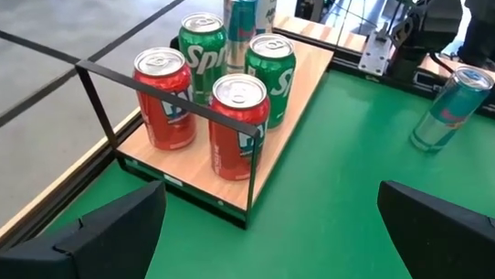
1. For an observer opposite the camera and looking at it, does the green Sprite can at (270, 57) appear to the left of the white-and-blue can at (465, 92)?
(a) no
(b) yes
(a) no
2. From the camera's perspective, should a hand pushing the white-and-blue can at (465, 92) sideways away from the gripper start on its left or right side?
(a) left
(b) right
(a) left
